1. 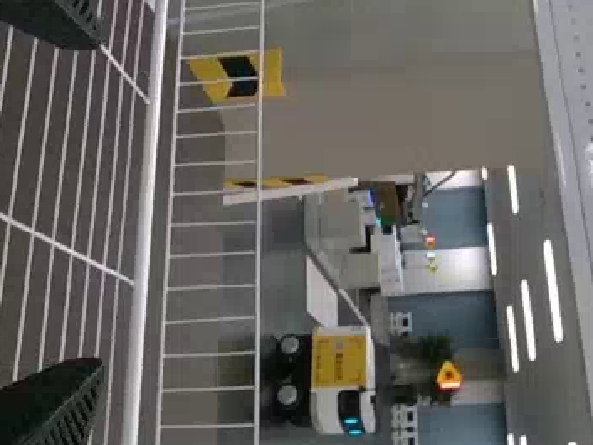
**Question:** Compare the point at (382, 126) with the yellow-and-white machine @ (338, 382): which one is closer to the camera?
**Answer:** point at (382, 126)

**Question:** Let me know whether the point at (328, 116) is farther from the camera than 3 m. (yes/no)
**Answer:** no

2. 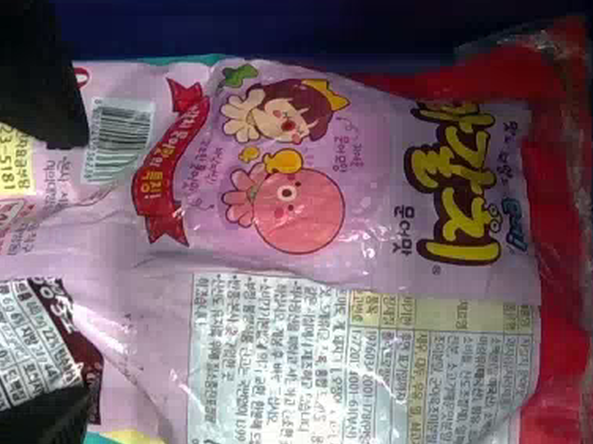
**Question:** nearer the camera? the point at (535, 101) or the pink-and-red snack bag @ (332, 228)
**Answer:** pink-and-red snack bag @ (332, 228)

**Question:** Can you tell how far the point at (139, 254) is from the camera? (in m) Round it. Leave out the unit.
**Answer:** 0.2

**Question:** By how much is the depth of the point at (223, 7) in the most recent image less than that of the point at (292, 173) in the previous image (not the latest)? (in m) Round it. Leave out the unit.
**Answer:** 2.2

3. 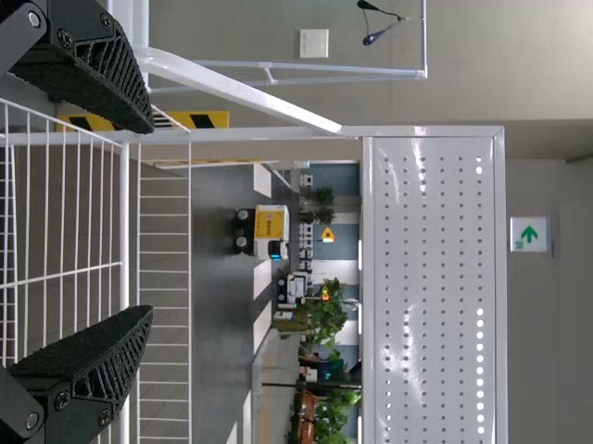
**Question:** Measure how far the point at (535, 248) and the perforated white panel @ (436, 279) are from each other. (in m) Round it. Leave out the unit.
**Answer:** 2.3

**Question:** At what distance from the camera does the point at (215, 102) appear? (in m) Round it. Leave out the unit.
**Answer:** 1.6

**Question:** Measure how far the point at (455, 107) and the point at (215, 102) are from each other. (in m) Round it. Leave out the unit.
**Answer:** 1.0

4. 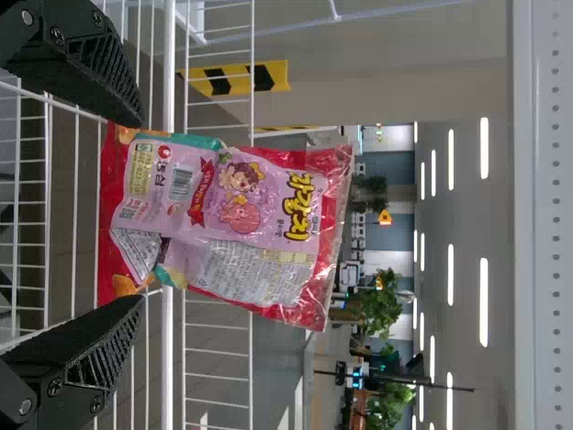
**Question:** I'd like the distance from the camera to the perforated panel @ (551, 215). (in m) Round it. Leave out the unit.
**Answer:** 0.3

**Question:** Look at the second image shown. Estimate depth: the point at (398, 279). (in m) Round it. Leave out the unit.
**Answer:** 0.2

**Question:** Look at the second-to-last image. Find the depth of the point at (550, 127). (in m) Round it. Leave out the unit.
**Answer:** 1.5

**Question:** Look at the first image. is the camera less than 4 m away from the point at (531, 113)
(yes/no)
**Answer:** yes

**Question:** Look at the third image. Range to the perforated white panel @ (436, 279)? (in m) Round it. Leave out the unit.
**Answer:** 0.5

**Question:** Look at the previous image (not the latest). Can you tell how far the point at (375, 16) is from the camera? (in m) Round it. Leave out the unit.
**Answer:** 1.5

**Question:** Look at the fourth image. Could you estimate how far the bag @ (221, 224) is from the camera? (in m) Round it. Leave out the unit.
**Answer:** 0.3

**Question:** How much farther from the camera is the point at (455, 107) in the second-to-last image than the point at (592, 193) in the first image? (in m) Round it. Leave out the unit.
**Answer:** 1.0

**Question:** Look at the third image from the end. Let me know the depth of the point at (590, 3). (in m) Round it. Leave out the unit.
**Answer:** 0.2

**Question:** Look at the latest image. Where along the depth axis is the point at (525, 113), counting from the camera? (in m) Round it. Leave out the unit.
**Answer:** 0.3

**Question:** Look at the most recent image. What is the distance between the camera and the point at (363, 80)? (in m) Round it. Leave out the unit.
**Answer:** 1.4

